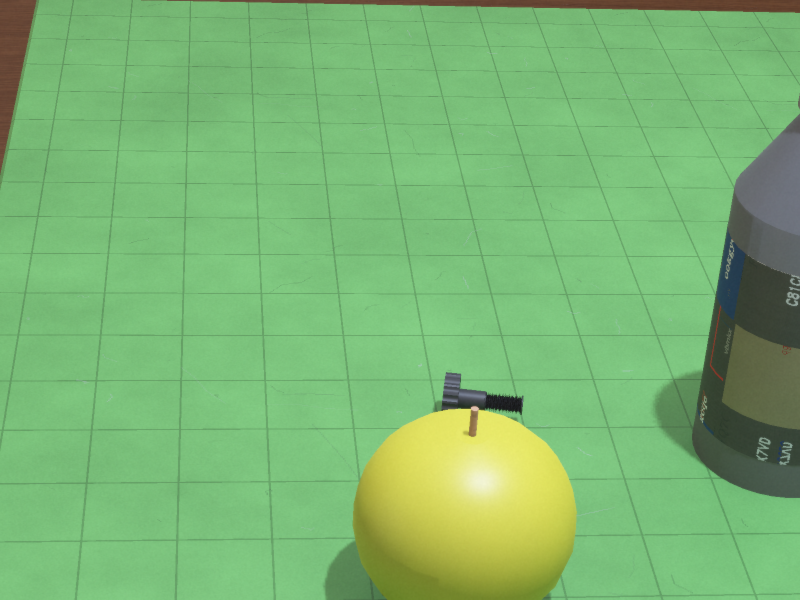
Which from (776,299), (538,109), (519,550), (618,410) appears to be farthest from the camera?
(538,109)

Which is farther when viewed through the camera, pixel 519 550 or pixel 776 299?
pixel 776 299

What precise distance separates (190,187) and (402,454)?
1.020 ft

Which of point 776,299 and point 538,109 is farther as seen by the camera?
point 538,109

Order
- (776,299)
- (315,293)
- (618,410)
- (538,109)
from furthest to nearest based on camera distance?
(538,109) → (315,293) → (618,410) → (776,299)

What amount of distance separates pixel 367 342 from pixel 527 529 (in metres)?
0.20

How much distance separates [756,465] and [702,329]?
113mm

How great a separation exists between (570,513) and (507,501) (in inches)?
1.14

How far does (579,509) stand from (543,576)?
0.09 metres

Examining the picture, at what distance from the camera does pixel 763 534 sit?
666 millimetres

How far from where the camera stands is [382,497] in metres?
0.59

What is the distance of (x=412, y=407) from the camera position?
28.43 inches

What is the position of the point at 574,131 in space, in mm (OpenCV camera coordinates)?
(89, -86, 941)

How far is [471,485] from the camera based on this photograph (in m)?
0.58

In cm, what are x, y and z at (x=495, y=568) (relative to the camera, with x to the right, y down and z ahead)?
(3.0, 8.4, 57.5)

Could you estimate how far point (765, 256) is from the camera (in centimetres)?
64.2

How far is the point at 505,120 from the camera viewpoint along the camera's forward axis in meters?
0.95

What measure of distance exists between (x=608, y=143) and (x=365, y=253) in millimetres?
173

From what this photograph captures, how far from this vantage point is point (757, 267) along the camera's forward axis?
0.65 meters

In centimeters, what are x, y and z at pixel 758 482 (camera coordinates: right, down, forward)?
(13.3, 6.8, 68.4)

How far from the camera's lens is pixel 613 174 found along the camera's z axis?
35.52 inches

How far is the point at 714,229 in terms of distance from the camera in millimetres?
860
